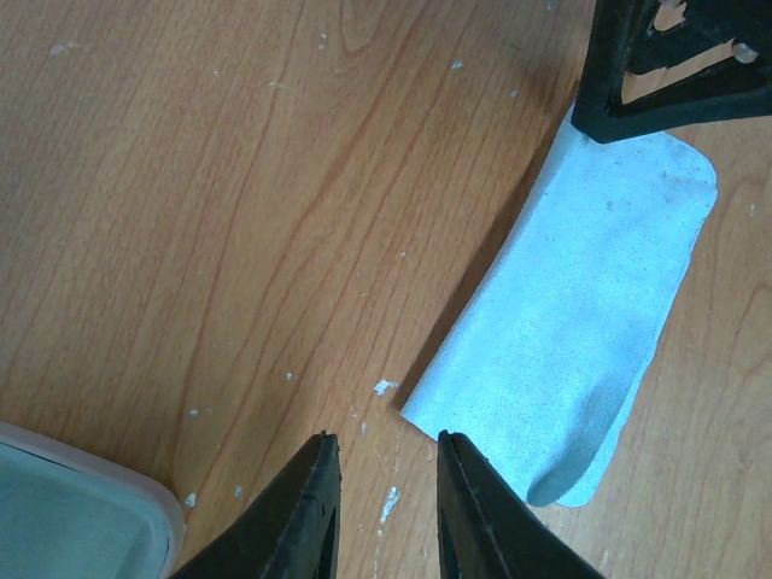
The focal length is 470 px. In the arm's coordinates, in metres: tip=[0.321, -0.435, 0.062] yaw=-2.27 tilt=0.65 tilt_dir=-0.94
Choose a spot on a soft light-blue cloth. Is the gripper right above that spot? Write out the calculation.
Soft light-blue cloth: pixel (534, 374)
Spot straight below the gripper: (359, 438)
Gap right in the image ~ 0.058 m
Gap up in the image ~ 0.020 m
Image right, in the arm's axes = (cos(yaw), sin(yaw)) = (cos(-2.27), sin(-2.27)) = (-0.644, -0.765)
Image up, in the arm's axes = (-sin(yaw), cos(yaw)) = (0.765, -0.644)
Move = gap right * image right + gap up * image up = 0.058 * (-0.644, -0.765) + 0.020 * (0.765, -0.644) = (-0.022, -0.057) m
Goal = tip + move = (0.321, -0.435) + (-0.022, -0.057) = (0.299, -0.492) m
Distance to move = sqrt((-0.022)**2 + (-0.057)**2) = 0.061 m
Lined up (within 0.02 m)? 0.061 >= 0.02, so no
